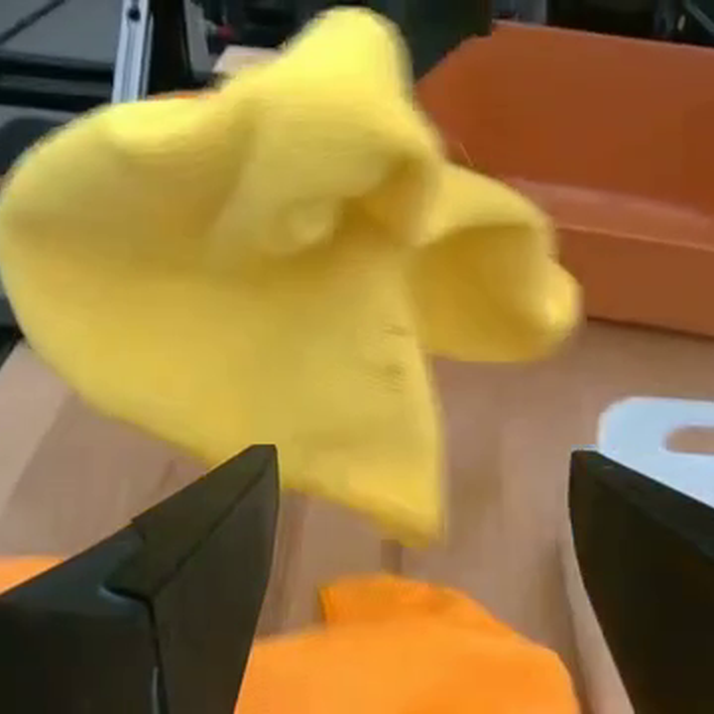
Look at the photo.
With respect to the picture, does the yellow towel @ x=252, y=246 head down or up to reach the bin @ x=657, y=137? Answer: up
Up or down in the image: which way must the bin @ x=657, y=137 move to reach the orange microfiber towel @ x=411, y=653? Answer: down
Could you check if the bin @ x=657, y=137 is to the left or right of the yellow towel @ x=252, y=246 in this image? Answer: right
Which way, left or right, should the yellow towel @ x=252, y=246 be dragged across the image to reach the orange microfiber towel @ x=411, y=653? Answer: right
